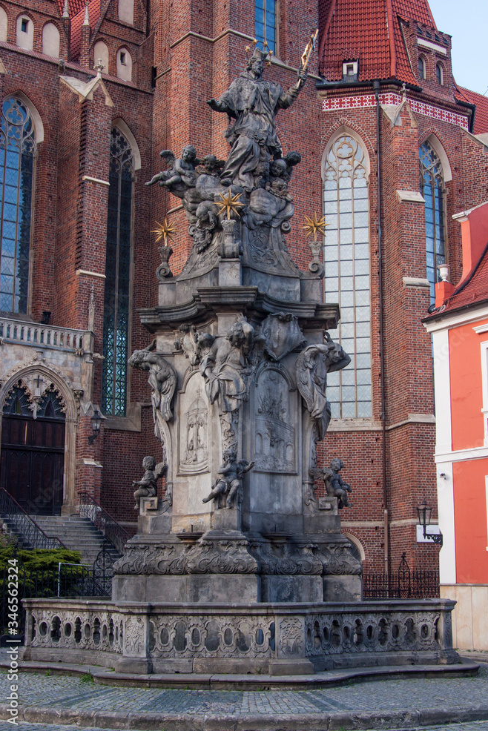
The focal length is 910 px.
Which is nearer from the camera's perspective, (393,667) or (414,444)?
(393,667)

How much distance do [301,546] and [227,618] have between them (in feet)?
7.07

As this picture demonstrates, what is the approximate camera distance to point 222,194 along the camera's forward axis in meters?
11.5

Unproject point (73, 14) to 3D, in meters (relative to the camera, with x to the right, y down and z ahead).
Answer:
(-6.35, -13.05, 33.97)

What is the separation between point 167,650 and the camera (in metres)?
8.66

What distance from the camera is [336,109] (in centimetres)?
3034

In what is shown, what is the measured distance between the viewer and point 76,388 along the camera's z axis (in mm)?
26326

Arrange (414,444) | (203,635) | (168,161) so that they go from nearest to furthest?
(203,635), (168,161), (414,444)

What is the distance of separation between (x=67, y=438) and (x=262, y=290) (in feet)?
53.1

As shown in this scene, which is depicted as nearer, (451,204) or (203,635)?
(203,635)

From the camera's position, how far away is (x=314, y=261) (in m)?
11.7

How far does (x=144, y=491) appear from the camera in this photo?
11.2m

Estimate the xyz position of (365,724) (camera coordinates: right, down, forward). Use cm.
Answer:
(92, 274, 697)

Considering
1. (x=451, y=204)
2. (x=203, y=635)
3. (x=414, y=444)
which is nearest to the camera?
(x=203, y=635)

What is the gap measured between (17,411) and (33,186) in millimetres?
8681

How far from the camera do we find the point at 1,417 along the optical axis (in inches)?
979

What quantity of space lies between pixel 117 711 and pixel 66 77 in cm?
2680

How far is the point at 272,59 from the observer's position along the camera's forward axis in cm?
2950

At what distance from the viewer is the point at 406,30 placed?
1249 inches

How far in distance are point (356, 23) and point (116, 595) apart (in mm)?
26821

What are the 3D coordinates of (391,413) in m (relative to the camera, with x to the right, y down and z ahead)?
(4.44, 1.44, 27.56)

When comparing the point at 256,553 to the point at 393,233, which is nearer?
the point at 256,553

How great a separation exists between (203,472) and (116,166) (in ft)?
74.3
